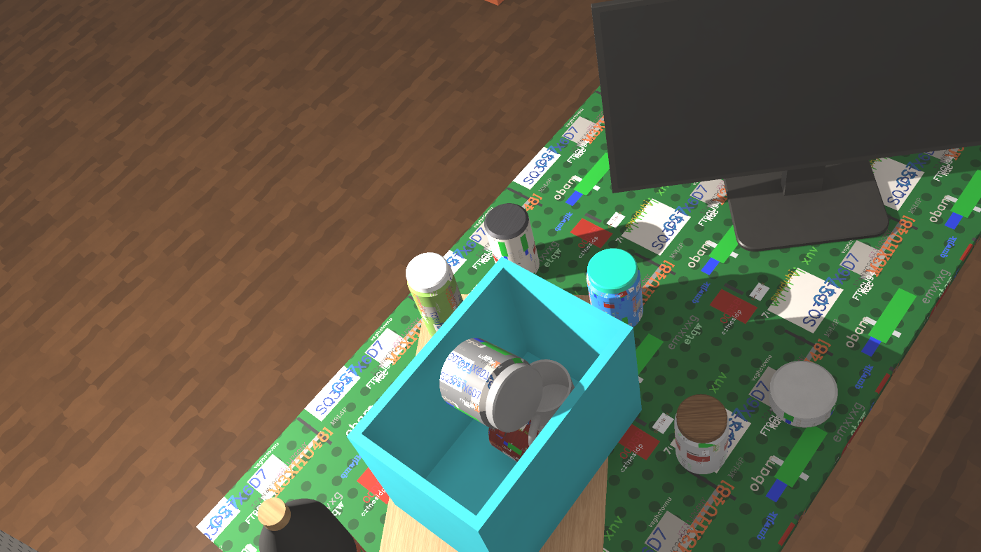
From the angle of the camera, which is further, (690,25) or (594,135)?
(594,135)

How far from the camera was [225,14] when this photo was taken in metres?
3.498

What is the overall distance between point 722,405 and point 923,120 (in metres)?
0.505

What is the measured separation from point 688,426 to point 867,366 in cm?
29.9

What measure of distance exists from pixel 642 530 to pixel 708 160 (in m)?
0.527

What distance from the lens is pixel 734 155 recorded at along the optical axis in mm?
1355

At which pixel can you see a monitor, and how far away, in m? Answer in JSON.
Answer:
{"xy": [785, 103], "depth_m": 1.271}

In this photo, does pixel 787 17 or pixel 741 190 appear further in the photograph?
pixel 741 190

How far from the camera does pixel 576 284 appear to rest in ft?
4.716

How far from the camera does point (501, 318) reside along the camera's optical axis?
126.6 cm

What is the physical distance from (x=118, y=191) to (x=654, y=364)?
2287 millimetres

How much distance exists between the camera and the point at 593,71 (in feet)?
9.835

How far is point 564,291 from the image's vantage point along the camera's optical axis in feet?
3.835

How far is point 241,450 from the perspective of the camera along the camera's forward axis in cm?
245.3

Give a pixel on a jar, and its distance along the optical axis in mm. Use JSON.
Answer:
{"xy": [701, 433], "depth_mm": 1151}

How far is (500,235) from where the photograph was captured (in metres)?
1.360

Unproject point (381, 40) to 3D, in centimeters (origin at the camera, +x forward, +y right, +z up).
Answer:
(326.2, -37.5, 81.1)

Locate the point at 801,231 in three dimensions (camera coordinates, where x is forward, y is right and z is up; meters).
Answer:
(1.407, 0.461, 0.066)

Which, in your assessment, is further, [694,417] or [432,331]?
[432,331]
